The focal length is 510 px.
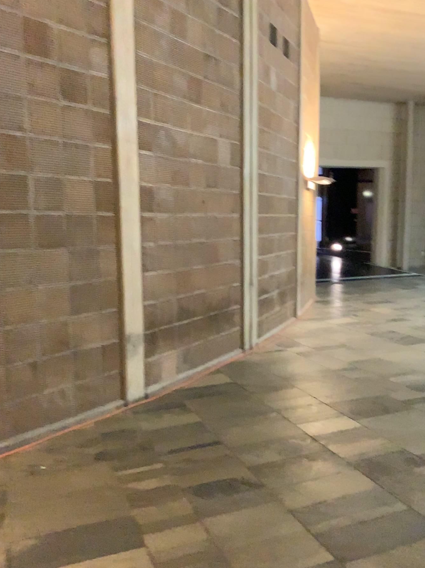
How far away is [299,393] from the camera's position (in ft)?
14.4

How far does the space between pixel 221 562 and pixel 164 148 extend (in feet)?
10.8

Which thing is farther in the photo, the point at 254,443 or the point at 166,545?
the point at 254,443

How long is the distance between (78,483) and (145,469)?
396 mm

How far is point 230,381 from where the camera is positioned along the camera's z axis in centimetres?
481

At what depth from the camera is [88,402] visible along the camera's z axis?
3.94m

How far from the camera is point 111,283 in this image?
4.02 m

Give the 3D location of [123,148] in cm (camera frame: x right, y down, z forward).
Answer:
(-69, -106, 398)

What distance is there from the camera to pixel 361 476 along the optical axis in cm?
295

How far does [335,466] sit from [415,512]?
57 centimetres

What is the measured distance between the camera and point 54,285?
11.8 ft

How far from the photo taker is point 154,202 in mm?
4363

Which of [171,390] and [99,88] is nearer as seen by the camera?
[99,88]

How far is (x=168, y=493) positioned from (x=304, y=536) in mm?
791

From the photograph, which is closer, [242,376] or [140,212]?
[140,212]

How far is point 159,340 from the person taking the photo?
4528 mm

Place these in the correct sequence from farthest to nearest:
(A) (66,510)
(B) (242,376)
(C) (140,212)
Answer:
1. (B) (242,376)
2. (C) (140,212)
3. (A) (66,510)

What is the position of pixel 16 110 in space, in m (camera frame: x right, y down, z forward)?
(-1.26, -1.12, 3.28)

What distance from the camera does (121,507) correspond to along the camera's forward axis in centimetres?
268

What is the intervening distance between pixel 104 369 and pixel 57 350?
0.50 m

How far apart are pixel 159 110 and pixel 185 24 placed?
0.90 metres

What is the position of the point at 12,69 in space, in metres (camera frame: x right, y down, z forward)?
(-1.27, -1.36, 3.24)

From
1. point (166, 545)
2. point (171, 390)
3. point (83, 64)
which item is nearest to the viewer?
point (166, 545)
